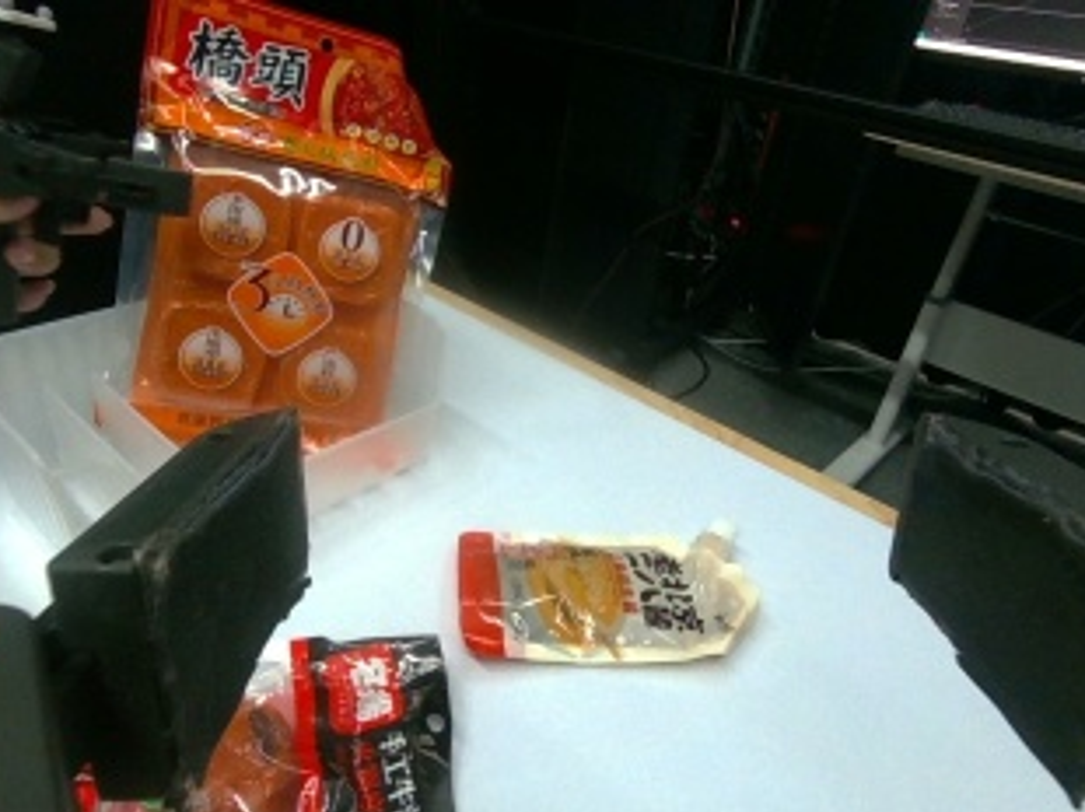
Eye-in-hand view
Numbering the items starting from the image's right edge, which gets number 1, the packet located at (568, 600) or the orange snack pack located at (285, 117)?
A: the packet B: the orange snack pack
A
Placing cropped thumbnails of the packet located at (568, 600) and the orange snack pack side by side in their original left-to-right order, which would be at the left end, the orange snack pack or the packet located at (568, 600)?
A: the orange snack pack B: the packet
A
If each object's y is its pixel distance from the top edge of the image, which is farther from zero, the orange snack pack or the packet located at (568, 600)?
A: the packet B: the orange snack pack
A
